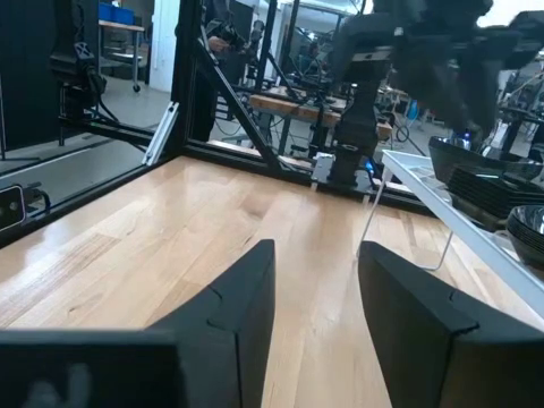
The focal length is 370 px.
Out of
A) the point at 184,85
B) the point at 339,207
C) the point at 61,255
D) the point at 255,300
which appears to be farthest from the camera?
the point at 184,85

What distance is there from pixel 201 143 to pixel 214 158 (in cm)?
7.2

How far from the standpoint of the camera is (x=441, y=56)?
0.28 m

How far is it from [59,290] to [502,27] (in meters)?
0.46

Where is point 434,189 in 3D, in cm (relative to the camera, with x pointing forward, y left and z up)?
(35.1, -15.7, 1.4)

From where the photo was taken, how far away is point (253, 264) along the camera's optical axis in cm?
8.7

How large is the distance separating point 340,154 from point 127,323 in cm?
53.2

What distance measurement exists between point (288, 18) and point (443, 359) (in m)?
1.66

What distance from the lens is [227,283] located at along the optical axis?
0.08m

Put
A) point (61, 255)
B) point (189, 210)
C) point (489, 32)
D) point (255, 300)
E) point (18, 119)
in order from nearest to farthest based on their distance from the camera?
1. point (255, 300)
2. point (489, 32)
3. point (61, 255)
4. point (189, 210)
5. point (18, 119)

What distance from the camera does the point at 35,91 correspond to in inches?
79.51

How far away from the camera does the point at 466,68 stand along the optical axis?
0.31 meters

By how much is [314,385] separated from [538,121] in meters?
4.45

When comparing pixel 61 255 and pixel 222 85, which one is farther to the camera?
pixel 222 85

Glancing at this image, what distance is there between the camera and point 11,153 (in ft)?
6.53

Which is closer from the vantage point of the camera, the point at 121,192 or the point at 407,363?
the point at 407,363

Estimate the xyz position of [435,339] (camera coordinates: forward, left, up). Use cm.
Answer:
(6.2, -2.8, -2.3)

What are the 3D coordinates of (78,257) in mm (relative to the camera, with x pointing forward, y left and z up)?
(399, 208, -58)

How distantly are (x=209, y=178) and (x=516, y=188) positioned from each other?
524 mm

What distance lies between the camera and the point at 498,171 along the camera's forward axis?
351mm

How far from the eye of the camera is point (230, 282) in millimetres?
78

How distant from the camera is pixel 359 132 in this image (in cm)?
69.4
